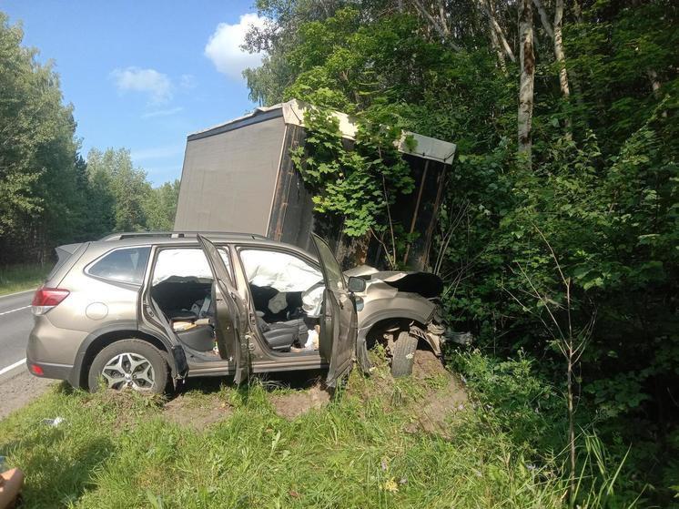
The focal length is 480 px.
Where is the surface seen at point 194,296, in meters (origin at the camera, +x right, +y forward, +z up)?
(-1.80, 5.91, -0.52)

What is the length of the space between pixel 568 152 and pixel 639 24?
3980 millimetres

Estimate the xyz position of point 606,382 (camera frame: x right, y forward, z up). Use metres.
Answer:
(1.99, 3.55, -0.96)

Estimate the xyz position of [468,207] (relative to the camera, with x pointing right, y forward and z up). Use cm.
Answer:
(190, 704, 70)

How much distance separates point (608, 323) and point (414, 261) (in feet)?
11.1

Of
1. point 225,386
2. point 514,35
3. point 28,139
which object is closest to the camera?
point 225,386

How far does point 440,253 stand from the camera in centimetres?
700

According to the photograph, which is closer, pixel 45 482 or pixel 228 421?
pixel 45 482

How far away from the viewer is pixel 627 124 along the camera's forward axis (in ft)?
26.0

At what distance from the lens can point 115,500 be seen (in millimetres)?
2926

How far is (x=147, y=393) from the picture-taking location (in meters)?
4.35

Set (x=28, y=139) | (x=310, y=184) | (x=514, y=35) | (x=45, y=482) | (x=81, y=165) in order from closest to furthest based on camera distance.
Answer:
1. (x=45, y=482)
2. (x=310, y=184)
3. (x=514, y=35)
4. (x=28, y=139)
5. (x=81, y=165)

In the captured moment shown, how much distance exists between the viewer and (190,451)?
138 inches

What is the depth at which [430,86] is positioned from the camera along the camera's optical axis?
14.0 meters

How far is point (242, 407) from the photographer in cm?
418

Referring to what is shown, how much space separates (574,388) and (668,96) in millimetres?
3666

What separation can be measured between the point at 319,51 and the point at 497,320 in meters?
14.7

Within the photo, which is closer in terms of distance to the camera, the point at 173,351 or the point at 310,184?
the point at 173,351

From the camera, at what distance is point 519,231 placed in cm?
549

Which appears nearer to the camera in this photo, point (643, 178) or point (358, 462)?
point (358, 462)

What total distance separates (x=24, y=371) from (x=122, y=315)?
12.0ft

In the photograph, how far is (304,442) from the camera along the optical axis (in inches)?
147

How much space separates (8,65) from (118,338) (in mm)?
26242
